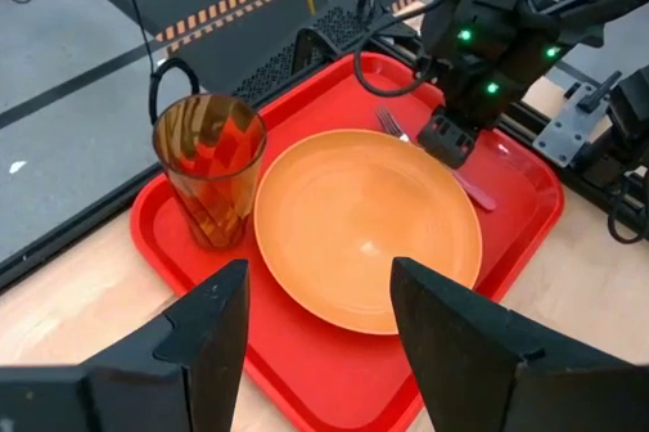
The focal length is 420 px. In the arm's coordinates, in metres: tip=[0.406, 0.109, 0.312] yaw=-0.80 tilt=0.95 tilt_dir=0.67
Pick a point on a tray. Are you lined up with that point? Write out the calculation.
Tray: at (330, 373)
Where the gripper would land, going straight down: (250, 420)
Gap right in the picture ~ 0.073 m
Gap up in the picture ~ 0.041 m
Picture right, in the arm's axes = (cos(yaw), sin(yaw)) = (cos(-0.80), sin(-0.80)) = (0.697, -0.717)
Picture up, in the arm's axes = (-sin(yaw), cos(yaw)) = (0.717, 0.697)
Move = gap right * picture right + gap up * picture up = 0.073 * (0.697, -0.717) + 0.041 * (0.717, 0.697) = (0.080, -0.024) m
Target = tip + move = (0.406, 0.109) + (0.080, -0.024) = (0.486, 0.085) m
Distance to move = sqrt(0.080**2 + (-0.024)**2) = 0.084 m
Lined up (within 0.02 m)? 0.084 >= 0.02, so no
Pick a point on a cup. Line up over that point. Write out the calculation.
Cup: at (208, 129)
Where the gripper would land, going straight down: (250, 420)
Gap right in the picture ~ -0.055 m
Gap up in the picture ~ 0.216 m
Picture right, in the arm's axes = (cos(yaw), sin(yaw)) = (cos(-0.80), sin(-0.80)) = (0.697, -0.717)
Picture up, in the arm's axes = (-sin(yaw), cos(yaw)) = (0.717, 0.697)
Move = gap right * picture right + gap up * picture up = -0.055 * (0.697, -0.717) + 0.216 * (0.717, 0.697) = (0.117, 0.190) m
Target = tip + move = (0.406, 0.109) + (0.117, 0.190) = (0.523, 0.299) m
Distance to move = sqrt(0.117**2 + 0.190**2) = 0.223 m
Lined up already (within 0.02 m)? 0.223 >= 0.02, so no
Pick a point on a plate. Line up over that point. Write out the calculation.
Plate: at (363, 202)
Where the gripper would land, going straight down: (250, 420)
Gap right in the picture ~ 0.121 m
Gap up in the picture ~ 0.229 m
Picture right, in the arm's axes = (cos(yaw), sin(yaw)) = (cos(-0.80), sin(-0.80)) = (0.697, -0.717)
Picture up, in the arm's axes = (-sin(yaw), cos(yaw)) = (0.717, 0.697)
Move = gap right * picture right + gap up * picture up = 0.121 * (0.697, -0.717) + 0.229 * (0.717, 0.697) = (0.249, 0.073) m
Target = tip + move = (0.406, 0.109) + (0.249, 0.073) = (0.655, 0.182) m
Distance to move = sqrt(0.249**2 + 0.073**2) = 0.259 m
Lined up already (within 0.02 m)? 0.259 >= 0.02, so no
